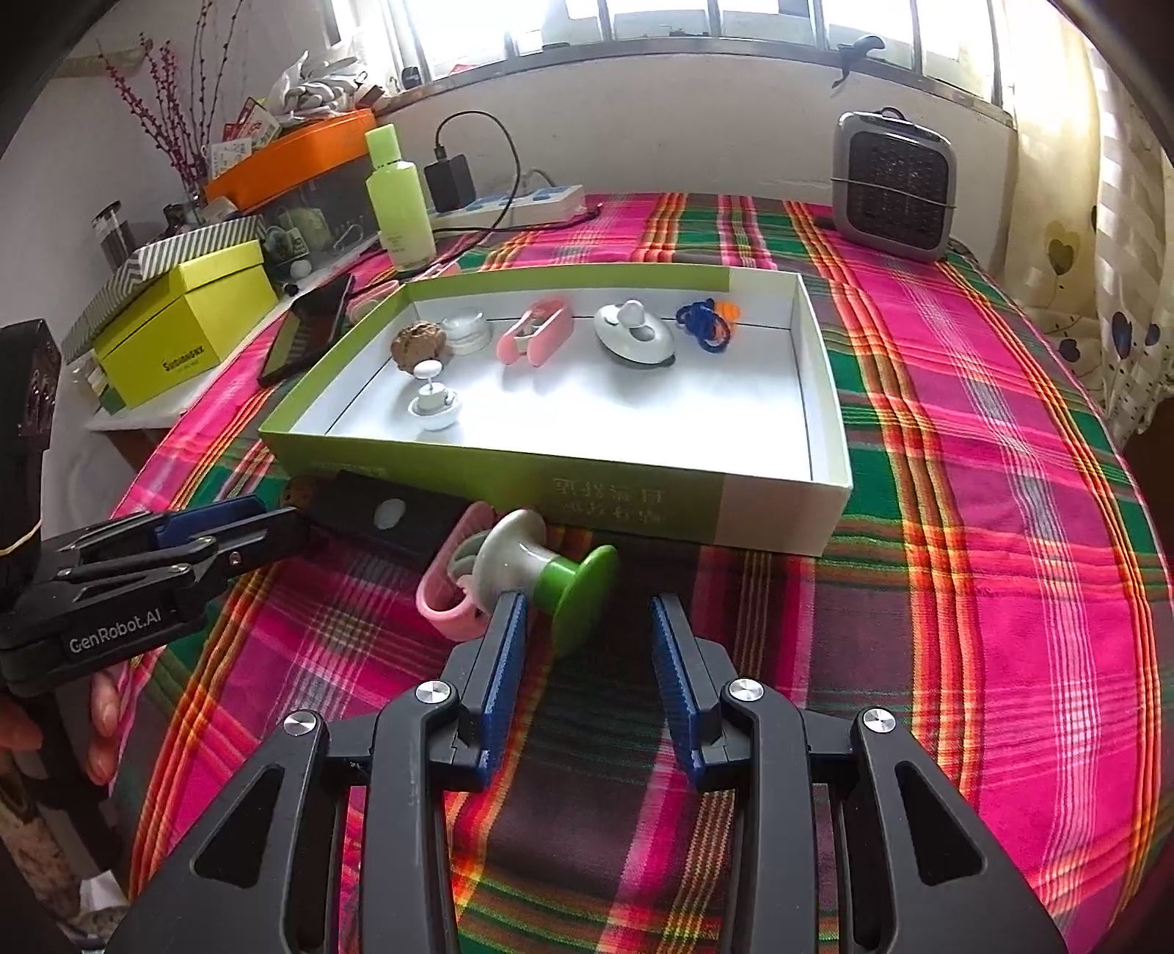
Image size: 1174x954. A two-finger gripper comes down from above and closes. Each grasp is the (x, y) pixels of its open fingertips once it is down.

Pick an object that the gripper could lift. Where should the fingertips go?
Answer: [[580, 336], [681, 368]]

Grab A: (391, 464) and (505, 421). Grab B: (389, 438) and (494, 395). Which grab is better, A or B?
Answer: B

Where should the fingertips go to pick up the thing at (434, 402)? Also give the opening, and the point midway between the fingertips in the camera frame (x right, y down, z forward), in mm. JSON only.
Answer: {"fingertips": [[442, 464], [456, 385]], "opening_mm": 57, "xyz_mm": [-62, -34, 201]}

